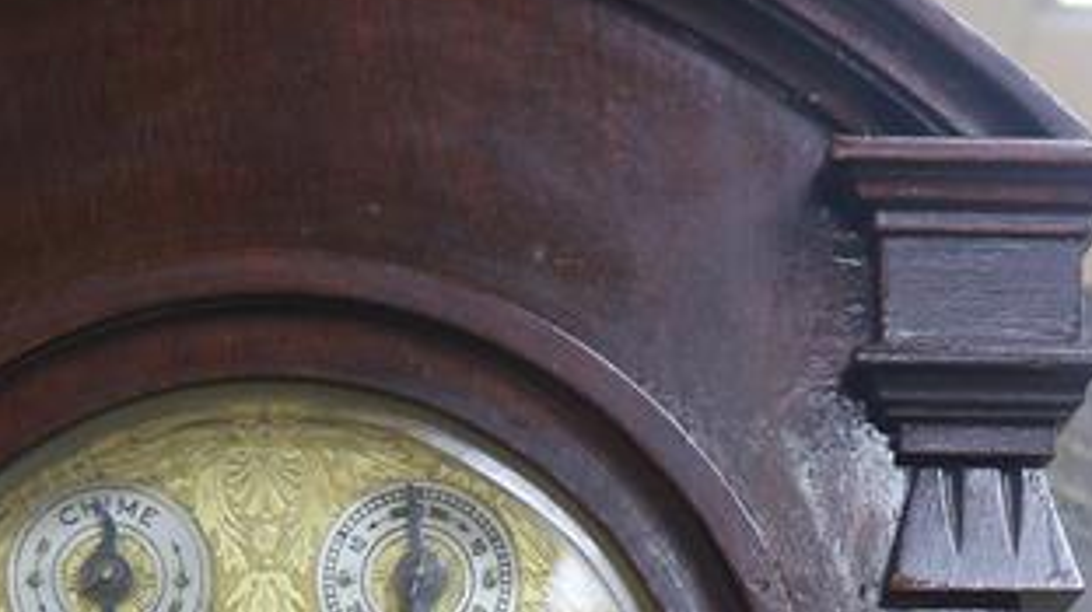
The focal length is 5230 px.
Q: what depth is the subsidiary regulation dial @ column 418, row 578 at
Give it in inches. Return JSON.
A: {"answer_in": 36.2}
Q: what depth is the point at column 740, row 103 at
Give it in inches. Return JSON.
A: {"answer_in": 36.0}
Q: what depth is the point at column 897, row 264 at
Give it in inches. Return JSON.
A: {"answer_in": 35.7}
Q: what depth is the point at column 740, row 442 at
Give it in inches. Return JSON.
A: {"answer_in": 35.8}
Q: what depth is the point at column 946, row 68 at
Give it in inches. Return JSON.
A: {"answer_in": 35.6}
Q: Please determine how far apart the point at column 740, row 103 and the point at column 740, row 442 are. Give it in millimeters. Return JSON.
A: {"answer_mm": 60}
